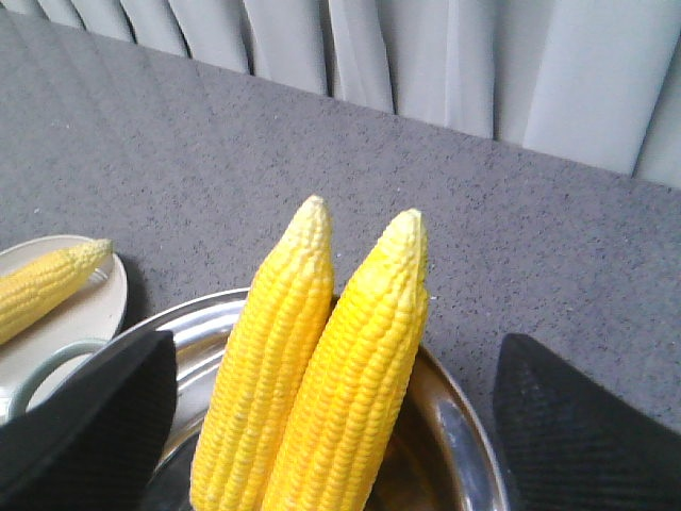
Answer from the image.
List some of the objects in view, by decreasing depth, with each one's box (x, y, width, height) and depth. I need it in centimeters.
1. white plate: [0, 235, 128, 189], 46.3 cm
2. metal pot: [117, 289, 392, 222], 23.3 cm

